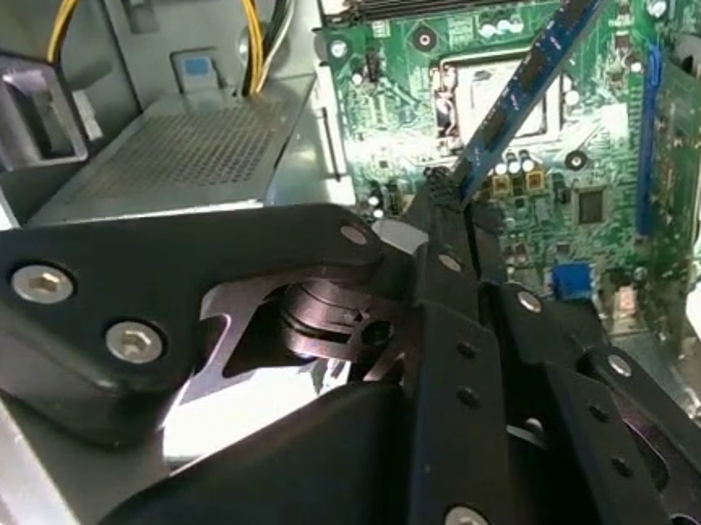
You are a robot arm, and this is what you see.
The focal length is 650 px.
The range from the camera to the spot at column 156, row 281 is 8.4 cm.
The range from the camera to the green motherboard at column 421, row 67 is 32.4 cm.
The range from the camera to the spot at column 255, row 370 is 10.6 cm.
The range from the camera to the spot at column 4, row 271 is 7.4 cm.
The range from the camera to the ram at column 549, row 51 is 14.7 cm.
